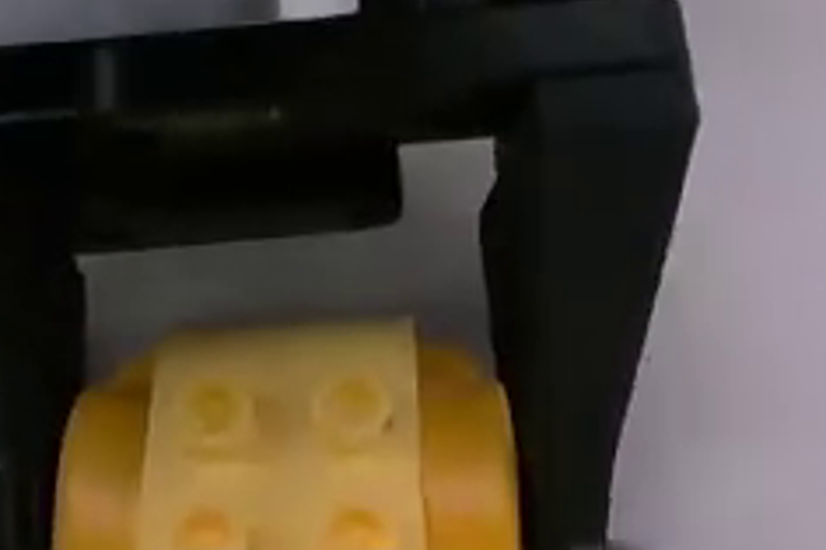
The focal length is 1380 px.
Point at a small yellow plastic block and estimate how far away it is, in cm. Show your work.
Pixel: (281, 436)
Edge pixels: (145, 474), (418, 474)
Size in the image = 418 - 145 = 273 px
Real size ≈ 3.1 cm
Depth = focal length * real size / size in the image = 1380 * 3.1 / 273 = 15.7 cm
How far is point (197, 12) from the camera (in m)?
0.119
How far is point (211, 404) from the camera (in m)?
0.160
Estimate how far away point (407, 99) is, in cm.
15.8
